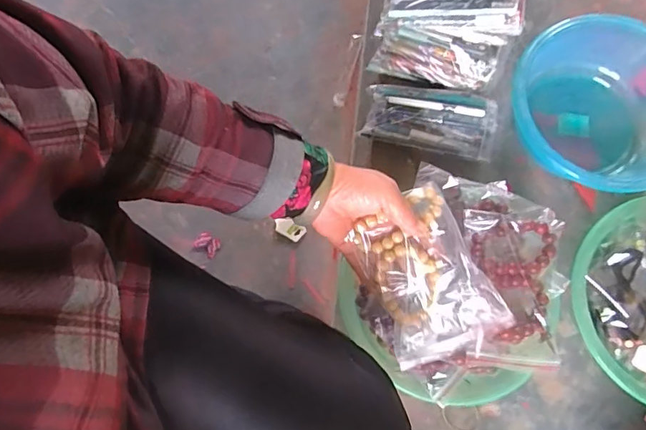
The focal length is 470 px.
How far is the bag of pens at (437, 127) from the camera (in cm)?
60.7
